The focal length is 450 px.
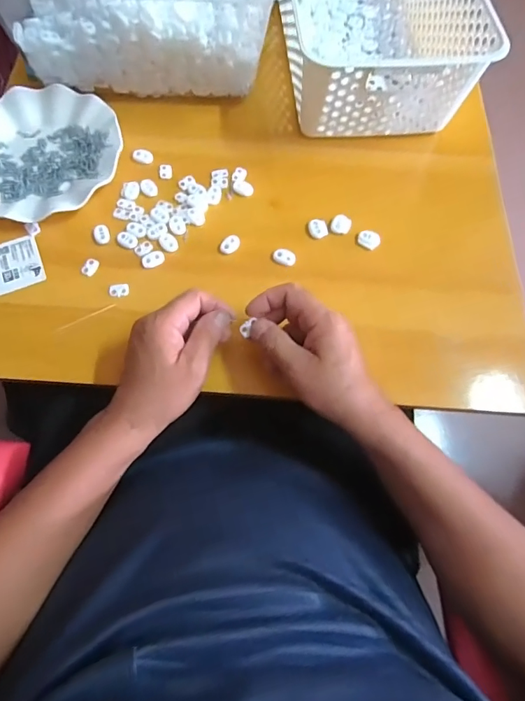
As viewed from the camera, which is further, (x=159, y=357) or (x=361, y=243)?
(x=361, y=243)

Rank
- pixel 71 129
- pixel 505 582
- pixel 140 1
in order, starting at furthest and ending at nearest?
pixel 71 129 → pixel 140 1 → pixel 505 582

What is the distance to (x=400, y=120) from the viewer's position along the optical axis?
49.7 centimetres

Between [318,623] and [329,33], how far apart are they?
651 mm

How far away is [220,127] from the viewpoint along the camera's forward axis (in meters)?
0.515

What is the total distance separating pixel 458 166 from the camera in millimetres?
554

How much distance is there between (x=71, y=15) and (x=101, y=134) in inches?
4.81

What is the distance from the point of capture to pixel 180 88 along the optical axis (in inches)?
19.93

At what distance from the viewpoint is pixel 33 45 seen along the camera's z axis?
44.8 cm

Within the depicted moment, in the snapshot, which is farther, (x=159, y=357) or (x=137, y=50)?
(x=137, y=50)

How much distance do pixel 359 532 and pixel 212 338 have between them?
0.615 feet

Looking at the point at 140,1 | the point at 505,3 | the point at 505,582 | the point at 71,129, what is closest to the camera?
the point at 505,582

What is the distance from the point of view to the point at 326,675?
238mm

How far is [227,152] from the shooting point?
0.506m

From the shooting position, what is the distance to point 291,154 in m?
0.513

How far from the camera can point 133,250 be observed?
45.5 centimetres

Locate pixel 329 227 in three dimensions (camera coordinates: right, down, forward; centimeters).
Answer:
(7.1, -13.4, 47.8)

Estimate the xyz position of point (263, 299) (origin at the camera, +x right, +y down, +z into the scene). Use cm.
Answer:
(0.1, -4.5, 38.7)

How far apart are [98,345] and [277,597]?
0.268m

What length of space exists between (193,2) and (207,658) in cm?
56.5

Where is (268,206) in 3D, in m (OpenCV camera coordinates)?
(0.006, -0.160, 0.484)

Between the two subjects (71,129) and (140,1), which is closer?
(140,1)

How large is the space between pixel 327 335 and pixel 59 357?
24.9cm
